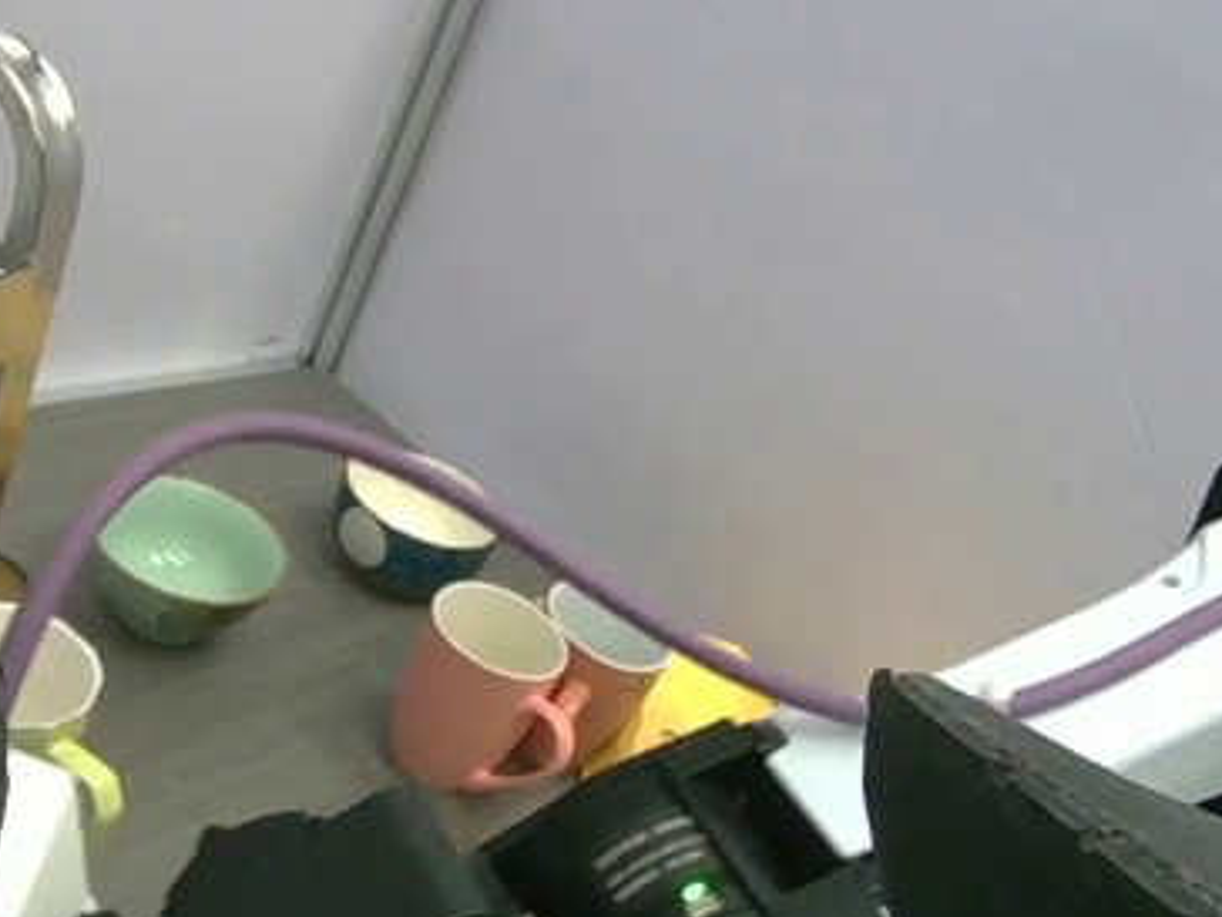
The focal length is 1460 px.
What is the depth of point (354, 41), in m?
1.065
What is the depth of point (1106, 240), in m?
0.851
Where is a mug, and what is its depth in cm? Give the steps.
Position in the image: (481, 690)
Edges: (468, 791), (517, 596)
Span in pixels = sqrt((517 - 468)**2 + (791 - 596)**2) = 201 px
Actual span ~ 11.5 cm
Depth = focal length * actual span / span in pixels = 1460 * 11.5 / 201 = 83.5 cm
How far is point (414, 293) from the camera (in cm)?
119.2
